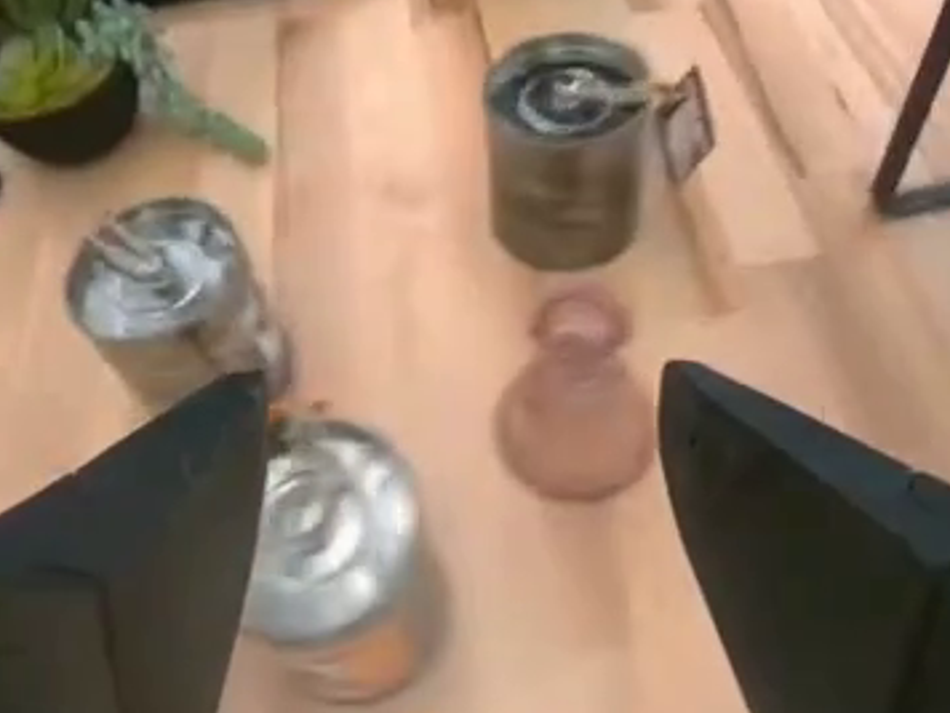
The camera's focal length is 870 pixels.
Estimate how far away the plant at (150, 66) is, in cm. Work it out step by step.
Actual size ≈ 12.6 cm
Edges: (91, 7), (246, 162)
Size in pixels = √((246 − 91)² + (162 − 7)²) = 219 px
Depth = focal length × actual size ÷ size in pixels = 870 × 12.6 ÷ 219 = 50.1 cm
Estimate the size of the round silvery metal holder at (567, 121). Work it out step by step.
Actual size ≈ 11.2 cm
Edges: (567, 36), (567, 268)
Size in pixels = 268 − 36 = 232 px
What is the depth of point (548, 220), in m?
0.414
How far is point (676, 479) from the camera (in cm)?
10.1
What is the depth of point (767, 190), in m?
0.451
